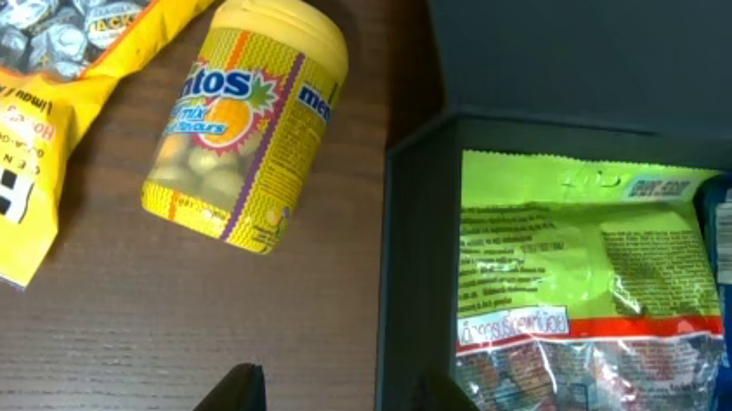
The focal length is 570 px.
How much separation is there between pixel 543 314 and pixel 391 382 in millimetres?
70

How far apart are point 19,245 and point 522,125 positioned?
0.191 meters

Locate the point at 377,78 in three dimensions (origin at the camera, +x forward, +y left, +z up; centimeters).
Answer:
(26.5, -0.5, 6.0)

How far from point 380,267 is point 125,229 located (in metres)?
0.113

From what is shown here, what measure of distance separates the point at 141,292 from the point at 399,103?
5.67 inches

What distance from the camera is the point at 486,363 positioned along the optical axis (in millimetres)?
243

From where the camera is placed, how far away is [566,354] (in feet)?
0.798

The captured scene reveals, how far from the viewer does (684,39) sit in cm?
22.6

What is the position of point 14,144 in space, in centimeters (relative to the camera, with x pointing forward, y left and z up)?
(19.4, 12.7, 2.2)

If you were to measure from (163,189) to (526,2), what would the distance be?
0.497 ft

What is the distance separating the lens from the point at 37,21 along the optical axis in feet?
0.668

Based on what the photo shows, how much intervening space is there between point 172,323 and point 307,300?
59mm

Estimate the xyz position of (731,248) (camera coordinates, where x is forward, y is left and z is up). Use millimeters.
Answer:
(255, -160, -19)

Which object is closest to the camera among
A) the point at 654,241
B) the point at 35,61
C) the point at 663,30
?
the point at 35,61

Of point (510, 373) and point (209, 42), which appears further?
point (510, 373)

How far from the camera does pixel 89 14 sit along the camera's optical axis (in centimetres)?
20.8

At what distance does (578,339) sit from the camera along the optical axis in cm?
24.3

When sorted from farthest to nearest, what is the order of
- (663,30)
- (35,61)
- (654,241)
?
(654,241) → (663,30) → (35,61)

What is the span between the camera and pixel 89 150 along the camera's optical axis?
0.773 feet

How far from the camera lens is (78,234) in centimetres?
23.2

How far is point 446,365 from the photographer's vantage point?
178mm

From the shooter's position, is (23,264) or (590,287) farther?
(590,287)

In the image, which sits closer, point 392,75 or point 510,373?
point 510,373
